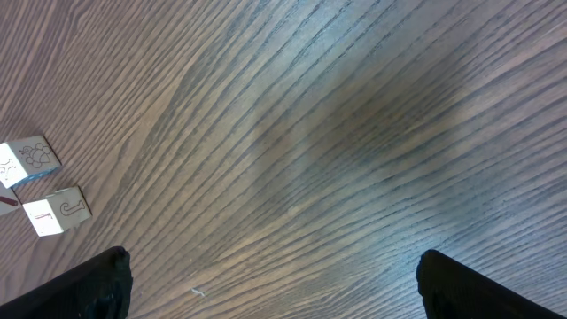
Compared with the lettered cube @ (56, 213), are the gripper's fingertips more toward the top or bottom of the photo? Bottom.
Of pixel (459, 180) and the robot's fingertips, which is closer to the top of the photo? Pixel (459, 180).
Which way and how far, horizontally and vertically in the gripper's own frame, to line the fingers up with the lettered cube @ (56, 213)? 18.4 centimetres to the left, 6.6 centimetres down.
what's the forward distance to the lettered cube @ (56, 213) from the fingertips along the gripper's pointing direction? Approximately 12.0 centimetres.
